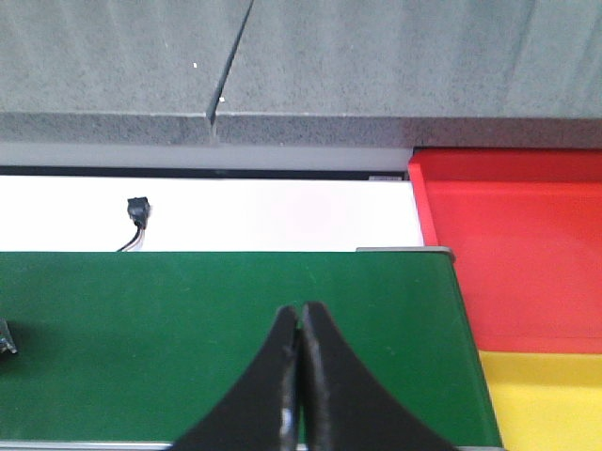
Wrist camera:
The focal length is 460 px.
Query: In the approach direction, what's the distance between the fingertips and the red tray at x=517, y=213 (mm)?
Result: 370 mm
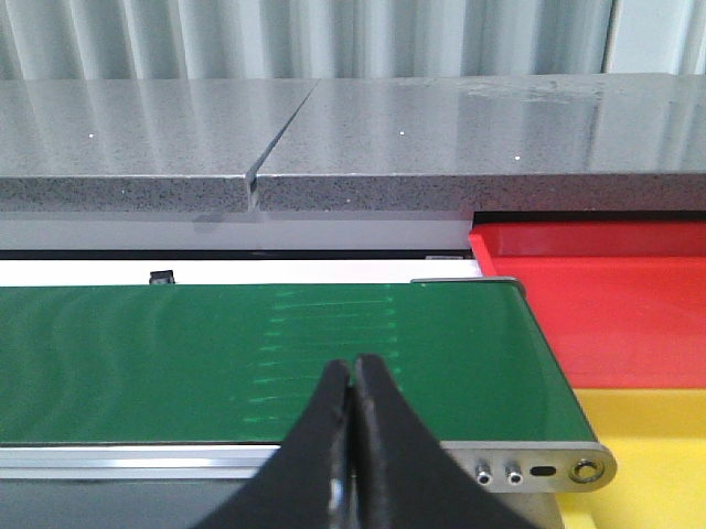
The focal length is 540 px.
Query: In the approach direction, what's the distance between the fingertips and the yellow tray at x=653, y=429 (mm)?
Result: 178 mm
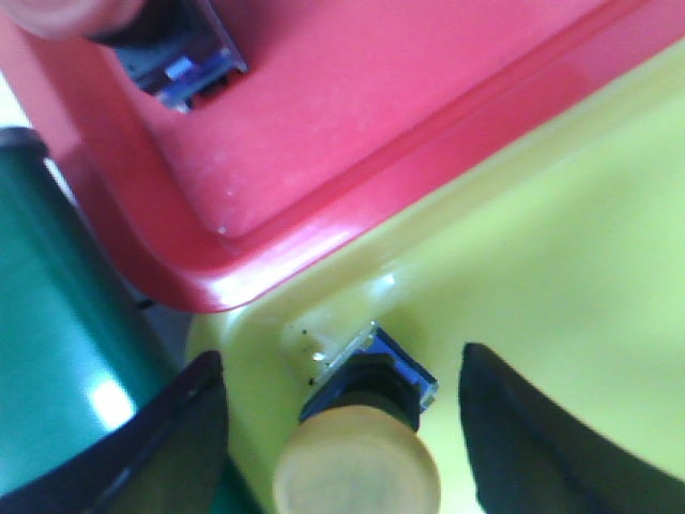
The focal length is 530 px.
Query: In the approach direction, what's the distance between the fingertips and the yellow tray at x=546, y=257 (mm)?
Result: 72 mm
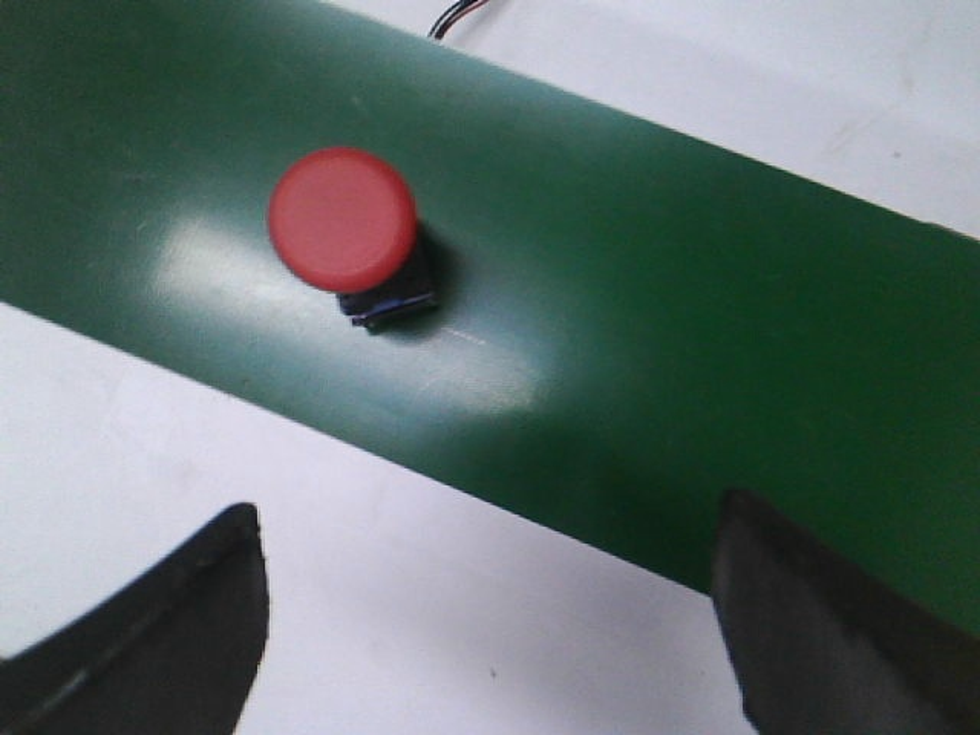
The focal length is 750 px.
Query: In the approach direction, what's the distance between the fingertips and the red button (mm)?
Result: 74 mm
